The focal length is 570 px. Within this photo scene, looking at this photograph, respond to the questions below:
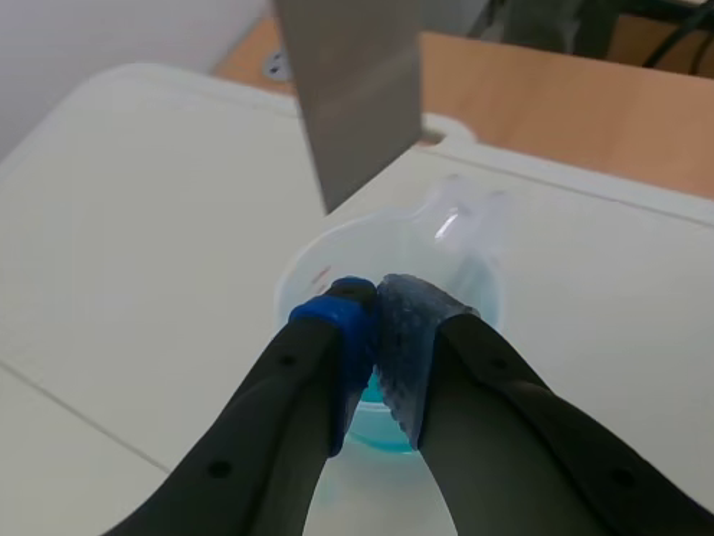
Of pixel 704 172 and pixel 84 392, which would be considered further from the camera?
pixel 704 172

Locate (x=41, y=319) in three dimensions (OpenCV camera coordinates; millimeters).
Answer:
(-209, 34, 360)

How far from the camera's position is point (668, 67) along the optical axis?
0.803 m

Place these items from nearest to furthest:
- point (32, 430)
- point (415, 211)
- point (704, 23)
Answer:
point (415, 211) → point (32, 430) → point (704, 23)

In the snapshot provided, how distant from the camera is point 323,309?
11.0 centimetres

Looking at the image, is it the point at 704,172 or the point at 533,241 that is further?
the point at 704,172

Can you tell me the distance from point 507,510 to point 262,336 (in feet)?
0.853

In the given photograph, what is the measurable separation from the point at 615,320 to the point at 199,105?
34.4 centimetres

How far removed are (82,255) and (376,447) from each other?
248 mm

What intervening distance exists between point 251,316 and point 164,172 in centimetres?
15.3

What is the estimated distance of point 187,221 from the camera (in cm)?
38.9

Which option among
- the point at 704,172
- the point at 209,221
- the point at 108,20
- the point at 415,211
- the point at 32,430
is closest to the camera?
the point at 415,211

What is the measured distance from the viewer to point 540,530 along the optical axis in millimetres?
72

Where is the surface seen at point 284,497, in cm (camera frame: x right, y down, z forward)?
(-1.0, 3.1, 7.4)

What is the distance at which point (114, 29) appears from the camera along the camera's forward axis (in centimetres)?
67.7

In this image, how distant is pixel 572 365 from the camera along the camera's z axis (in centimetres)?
29.3

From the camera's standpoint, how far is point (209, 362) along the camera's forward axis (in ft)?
1.065

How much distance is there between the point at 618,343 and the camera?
0.969 feet

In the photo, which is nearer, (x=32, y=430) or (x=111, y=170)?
(x=32, y=430)

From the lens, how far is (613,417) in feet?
0.904

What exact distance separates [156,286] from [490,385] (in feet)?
1.031

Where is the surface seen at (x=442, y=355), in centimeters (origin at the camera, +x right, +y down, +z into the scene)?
(1.5, 1.5, 10.0)

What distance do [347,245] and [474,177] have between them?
0.135 metres
